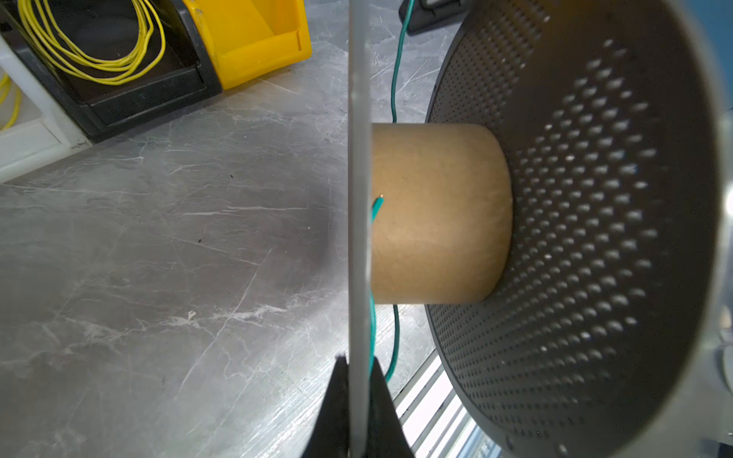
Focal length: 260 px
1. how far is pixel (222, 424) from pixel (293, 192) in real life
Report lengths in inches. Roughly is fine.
9 inches
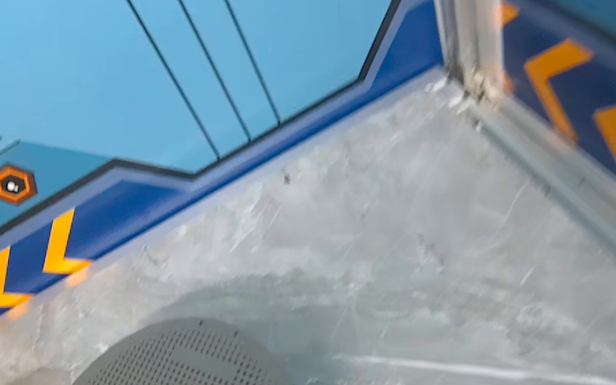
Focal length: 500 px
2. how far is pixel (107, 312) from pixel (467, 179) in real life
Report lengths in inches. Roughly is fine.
14 inches
